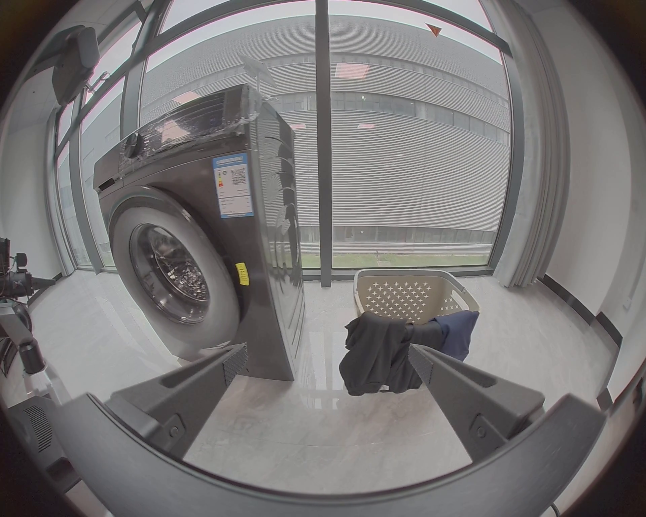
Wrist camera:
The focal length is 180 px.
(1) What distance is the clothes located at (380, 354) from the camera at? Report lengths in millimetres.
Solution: 389 mm
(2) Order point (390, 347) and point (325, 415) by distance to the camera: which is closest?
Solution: Point (390, 347)
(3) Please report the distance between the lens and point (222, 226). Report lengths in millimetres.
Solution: 305 mm
